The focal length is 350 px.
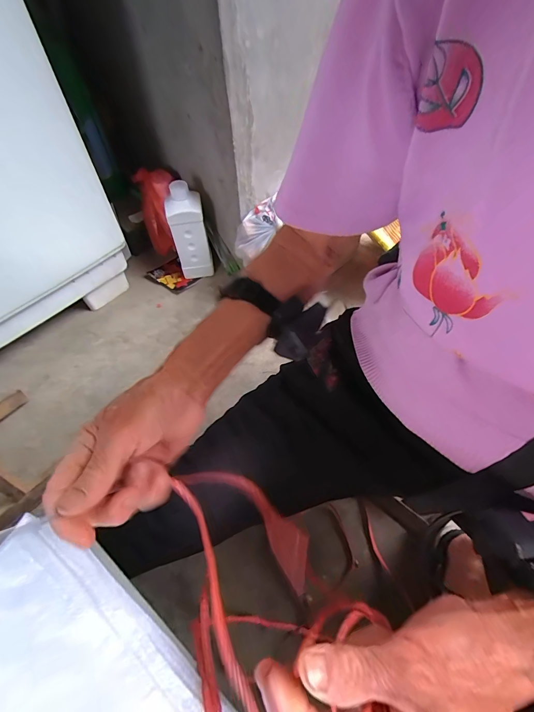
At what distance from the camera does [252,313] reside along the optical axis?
1.041 feet

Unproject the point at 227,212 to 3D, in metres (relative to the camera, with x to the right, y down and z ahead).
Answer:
(-0.082, -0.297, 0.720)

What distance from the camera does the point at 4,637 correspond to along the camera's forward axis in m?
0.283

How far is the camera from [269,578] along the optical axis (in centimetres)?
50.6

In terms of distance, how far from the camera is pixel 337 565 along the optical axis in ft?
1.711

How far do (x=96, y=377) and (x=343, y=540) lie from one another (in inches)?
21.67

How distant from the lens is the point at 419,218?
24.5 centimetres

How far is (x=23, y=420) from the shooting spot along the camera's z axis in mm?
682

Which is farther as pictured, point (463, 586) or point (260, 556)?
point (260, 556)

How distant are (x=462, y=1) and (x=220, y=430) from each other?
1.209ft

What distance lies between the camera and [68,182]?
0.593m

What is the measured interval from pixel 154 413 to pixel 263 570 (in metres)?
0.390

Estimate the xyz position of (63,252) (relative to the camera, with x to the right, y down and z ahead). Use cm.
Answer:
(-40.9, -20.8, 70.2)

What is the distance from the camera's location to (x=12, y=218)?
609mm

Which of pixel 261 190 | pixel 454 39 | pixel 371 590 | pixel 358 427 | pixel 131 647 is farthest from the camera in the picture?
pixel 261 190

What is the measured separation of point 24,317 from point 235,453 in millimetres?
544

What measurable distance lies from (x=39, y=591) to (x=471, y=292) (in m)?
0.405

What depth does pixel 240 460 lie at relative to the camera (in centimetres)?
37.6

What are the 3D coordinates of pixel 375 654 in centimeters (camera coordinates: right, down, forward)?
(5.4, 14.7, 17.2)

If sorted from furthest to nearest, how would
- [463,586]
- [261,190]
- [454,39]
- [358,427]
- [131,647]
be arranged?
1. [261,190]
2. [463,586]
3. [358,427]
4. [131,647]
5. [454,39]

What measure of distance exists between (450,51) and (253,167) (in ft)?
1.723

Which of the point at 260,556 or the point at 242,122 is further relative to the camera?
the point at 242,122
